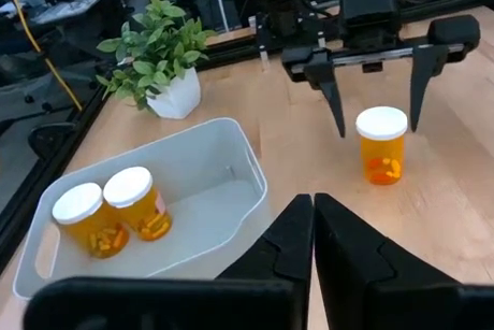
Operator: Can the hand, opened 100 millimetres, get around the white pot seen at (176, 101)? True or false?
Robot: true
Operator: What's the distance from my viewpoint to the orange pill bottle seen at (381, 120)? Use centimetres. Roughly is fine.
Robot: 32 centimetres
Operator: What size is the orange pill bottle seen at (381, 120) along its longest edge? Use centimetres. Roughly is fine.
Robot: 8 centimetres
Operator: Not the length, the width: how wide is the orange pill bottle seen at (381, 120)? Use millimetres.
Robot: 37 millimetres
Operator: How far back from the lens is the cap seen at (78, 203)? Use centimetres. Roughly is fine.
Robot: 32 centimetres
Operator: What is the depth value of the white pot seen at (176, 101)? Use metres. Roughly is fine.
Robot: 0.49 metres
